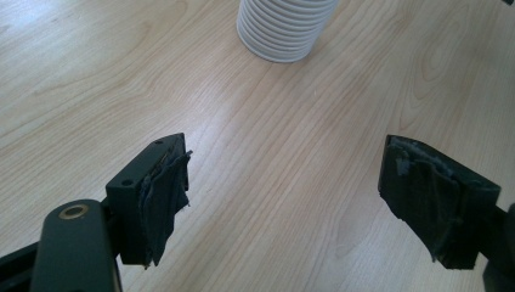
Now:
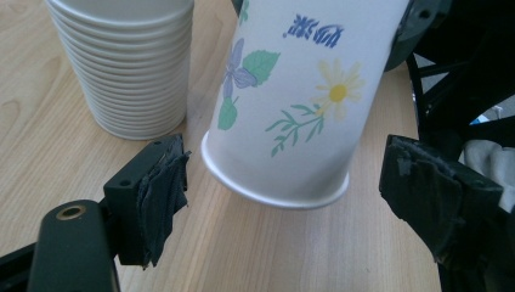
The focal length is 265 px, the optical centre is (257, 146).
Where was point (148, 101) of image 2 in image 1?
[296, 21]
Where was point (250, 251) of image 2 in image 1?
[337, 180]
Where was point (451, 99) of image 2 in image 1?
out of view
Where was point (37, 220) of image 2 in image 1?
[183, 91]
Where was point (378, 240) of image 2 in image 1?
hidden
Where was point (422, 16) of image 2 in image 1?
moved
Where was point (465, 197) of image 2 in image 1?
on the gripper
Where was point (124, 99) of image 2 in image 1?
[279, 12]
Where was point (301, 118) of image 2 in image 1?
moved
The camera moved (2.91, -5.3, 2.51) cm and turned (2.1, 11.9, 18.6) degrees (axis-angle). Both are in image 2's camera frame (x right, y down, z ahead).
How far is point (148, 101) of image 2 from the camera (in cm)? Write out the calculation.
Match in image 1: (296, 21)
Lens distortion: small
With the camera's turn undone = (296, 21) rotated by (-2.1, -11.9, -18.6) degrees = (202, 35)
Shift in y = 35 - 101 = -66 px
Pixels from centre = 35 - 146 = -111 px
Depth = (focal length · move down - pixels from centre · move ahead) / shift = (265 · (-5.3) - (-111) · 2.51) / (-66) = (-1404.5 - (-278.61)) / (-66) = -1125.89 / (-66) = 17.1 cm
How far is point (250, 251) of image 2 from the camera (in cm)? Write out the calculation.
Match in image 1: (337, 180)
Lens distortion: small
With the camera's turn undone = (337, 180) rotated by (-2.1, -11.9, -18.6) degrees = (289, 170)
Shift in y = 170 - 251 = -81 px
Pixels from centre = 170 - 146 = 24 px
Depth = (focal length · move down - pixels from centre · move ahead) / shift = (265 · (-5.3) - 24 · 2.51) / (-81) = (-1404.5 - 60.24) / (-81) = -1464.74 / (-81) = 18.1 cm
